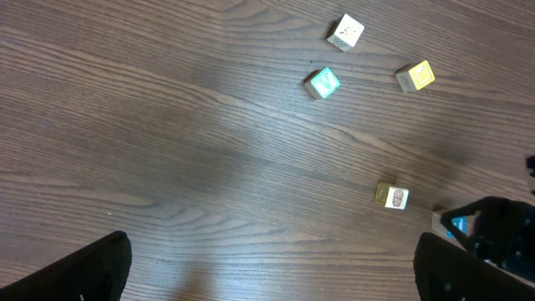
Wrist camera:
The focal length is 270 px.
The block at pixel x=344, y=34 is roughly 3cm across.
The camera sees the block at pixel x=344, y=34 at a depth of 34cm.
